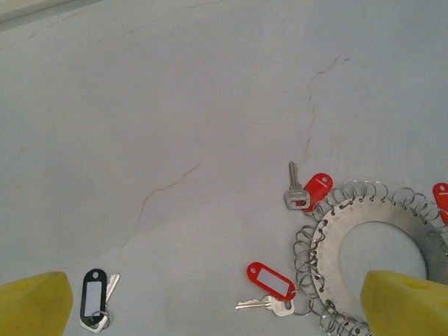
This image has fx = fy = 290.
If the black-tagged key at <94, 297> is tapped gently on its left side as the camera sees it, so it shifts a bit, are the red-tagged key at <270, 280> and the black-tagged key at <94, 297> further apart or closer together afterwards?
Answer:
closer together
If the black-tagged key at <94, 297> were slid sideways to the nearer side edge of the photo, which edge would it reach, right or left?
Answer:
left
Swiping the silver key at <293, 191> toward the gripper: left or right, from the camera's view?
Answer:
left
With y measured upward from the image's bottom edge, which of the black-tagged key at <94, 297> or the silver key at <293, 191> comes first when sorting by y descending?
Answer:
the silver key
